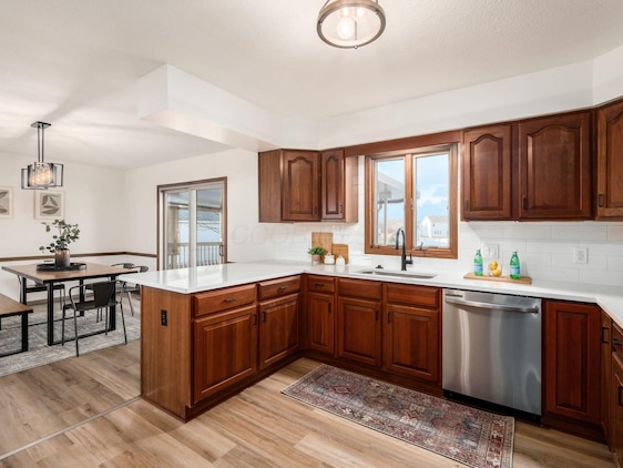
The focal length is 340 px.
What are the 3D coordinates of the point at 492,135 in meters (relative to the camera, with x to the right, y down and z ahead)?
(1.45, -0.79, 2.77)

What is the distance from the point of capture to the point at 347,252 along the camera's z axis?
379cm

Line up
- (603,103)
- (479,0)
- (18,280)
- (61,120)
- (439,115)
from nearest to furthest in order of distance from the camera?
1. (479,0)
2. (603,103)
3. (439,115)
4. (61,120)
5. (18,280)

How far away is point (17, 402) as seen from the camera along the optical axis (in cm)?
247

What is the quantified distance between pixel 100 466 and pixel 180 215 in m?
4.40

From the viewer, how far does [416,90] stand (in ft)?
9.71

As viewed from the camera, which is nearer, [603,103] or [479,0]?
[479,0]

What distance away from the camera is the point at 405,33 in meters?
2.10

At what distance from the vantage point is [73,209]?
5868 mm

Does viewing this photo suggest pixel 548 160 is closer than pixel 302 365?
Yes

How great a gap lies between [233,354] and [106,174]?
5.38m

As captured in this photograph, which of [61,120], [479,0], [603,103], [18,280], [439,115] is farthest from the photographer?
[18,280]

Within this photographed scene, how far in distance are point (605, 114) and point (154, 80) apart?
3.19 meters

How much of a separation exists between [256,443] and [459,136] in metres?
2.81

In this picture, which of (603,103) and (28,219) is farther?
(28,219)

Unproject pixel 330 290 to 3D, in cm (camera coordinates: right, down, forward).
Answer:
(18, 53, 319)

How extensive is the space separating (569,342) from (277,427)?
1.96m

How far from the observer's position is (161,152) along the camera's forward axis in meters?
5.07

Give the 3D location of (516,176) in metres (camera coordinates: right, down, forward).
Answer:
(1.58, -0.44, 2.67)

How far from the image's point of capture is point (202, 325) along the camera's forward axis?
7.63 feet

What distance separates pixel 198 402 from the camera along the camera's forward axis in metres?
2.34

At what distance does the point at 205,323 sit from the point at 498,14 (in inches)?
103

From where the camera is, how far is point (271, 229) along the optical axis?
4.36 m
